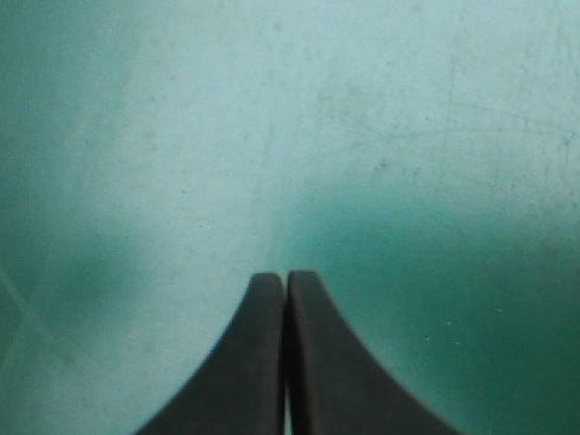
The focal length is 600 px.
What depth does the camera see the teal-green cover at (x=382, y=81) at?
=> about 27.8 centimetres
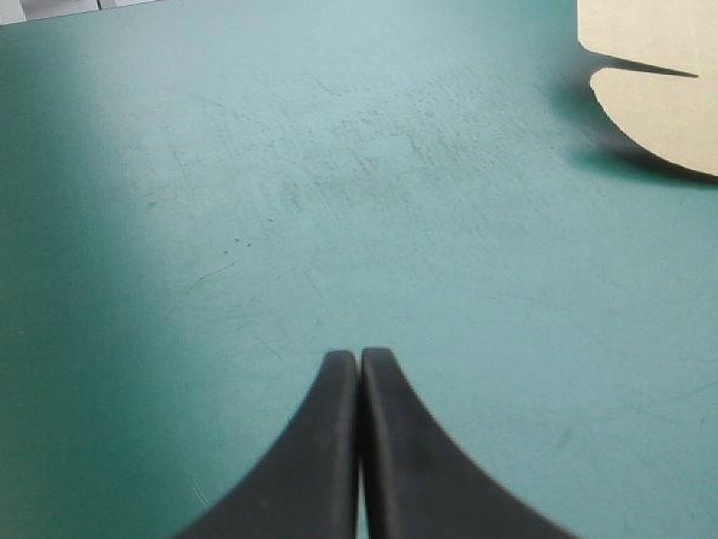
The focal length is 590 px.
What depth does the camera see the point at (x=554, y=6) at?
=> about 68.2 centimetres
